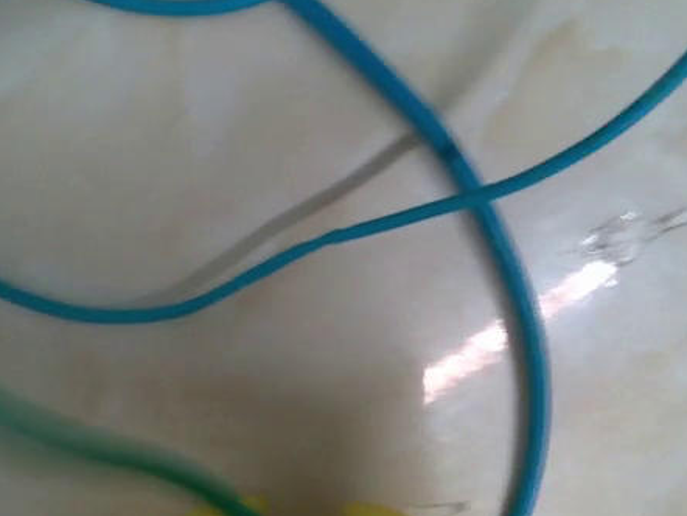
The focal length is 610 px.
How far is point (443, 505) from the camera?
0.094 meters

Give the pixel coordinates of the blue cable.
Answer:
(512, 277)

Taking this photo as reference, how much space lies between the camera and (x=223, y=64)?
0.252ft

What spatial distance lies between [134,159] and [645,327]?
7.7 cm

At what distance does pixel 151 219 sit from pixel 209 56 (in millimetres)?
22

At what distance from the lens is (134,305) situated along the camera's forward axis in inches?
3.16

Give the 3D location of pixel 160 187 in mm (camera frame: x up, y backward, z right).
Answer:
(9, -78, -23)

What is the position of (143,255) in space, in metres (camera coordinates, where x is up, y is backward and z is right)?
(0.000, -0.079, -0.026)

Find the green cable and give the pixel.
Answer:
(125, 459)

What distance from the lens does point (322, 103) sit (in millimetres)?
80

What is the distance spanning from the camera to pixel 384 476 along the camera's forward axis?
91 millimetres

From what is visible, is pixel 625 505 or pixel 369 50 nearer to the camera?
pixel 369 50

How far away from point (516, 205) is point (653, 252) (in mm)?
22

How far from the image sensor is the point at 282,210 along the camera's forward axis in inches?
3.20

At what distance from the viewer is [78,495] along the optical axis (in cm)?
8.4

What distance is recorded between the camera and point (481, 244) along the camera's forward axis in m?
0.087

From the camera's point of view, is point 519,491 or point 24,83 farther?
point 519,491

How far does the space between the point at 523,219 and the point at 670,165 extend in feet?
0.073
